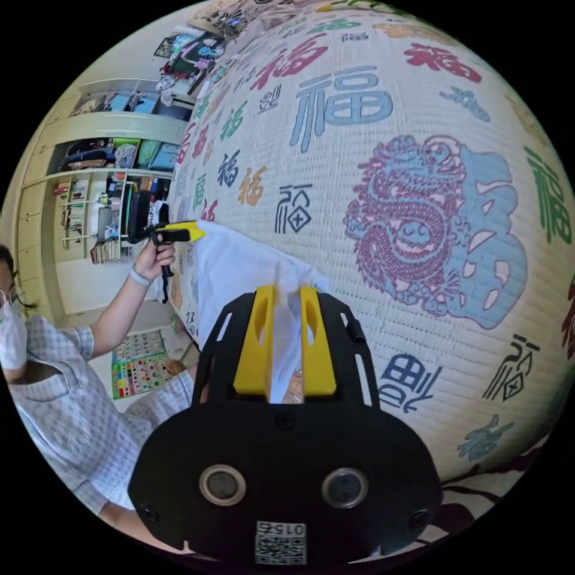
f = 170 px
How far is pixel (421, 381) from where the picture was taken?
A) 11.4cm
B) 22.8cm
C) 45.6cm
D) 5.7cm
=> A
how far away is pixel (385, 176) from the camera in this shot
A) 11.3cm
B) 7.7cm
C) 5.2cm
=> A
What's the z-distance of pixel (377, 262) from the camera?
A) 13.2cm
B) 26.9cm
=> A
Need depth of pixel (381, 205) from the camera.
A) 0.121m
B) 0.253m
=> A
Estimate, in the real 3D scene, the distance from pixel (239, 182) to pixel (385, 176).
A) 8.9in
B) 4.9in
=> A
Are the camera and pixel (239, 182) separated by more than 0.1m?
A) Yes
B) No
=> A
